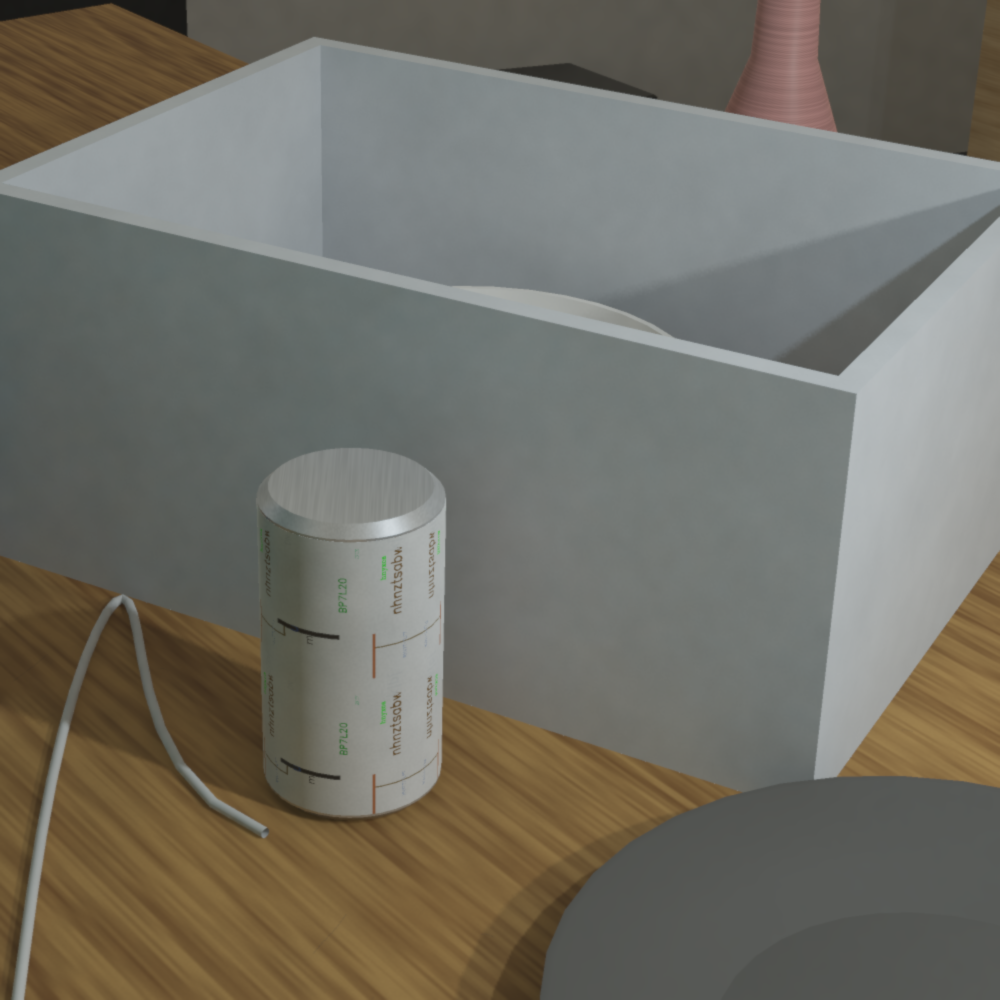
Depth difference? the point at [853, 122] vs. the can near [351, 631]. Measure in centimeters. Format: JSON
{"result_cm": 355.6}

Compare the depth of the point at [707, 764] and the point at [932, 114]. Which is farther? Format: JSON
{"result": "point at [932, 114]"}

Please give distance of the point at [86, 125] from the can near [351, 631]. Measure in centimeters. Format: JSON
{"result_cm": 83.0}

